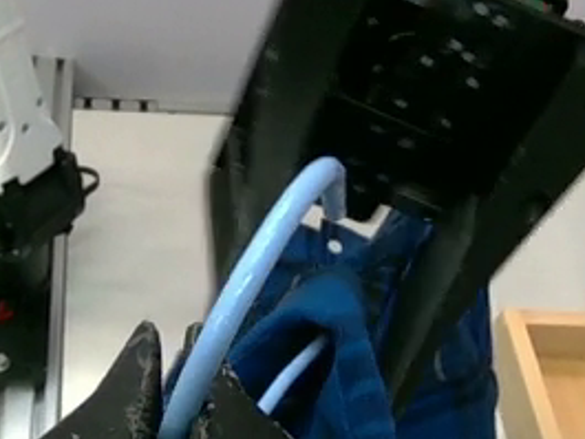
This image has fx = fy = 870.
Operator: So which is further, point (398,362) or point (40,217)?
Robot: Point (40,217).
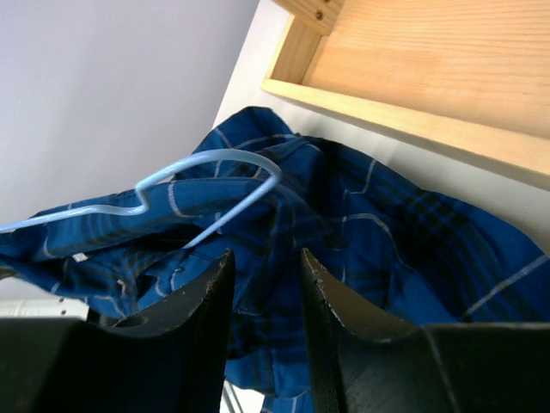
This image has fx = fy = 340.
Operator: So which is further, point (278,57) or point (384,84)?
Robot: Point (278,57).
